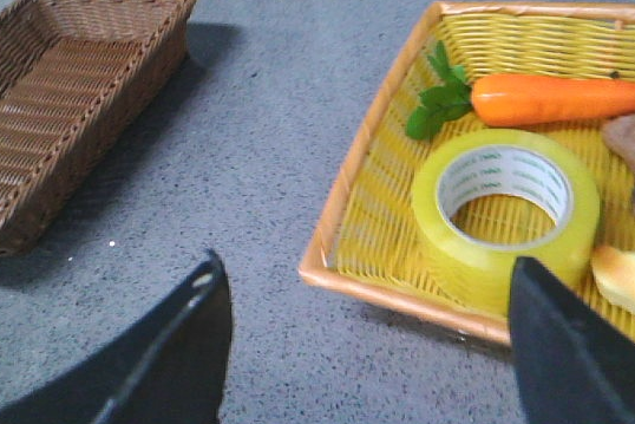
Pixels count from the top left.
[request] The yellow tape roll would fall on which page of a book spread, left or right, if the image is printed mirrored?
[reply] left
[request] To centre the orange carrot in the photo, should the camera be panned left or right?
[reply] right
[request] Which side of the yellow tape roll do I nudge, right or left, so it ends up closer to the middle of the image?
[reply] right
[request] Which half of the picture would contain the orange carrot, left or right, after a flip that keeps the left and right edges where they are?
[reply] right
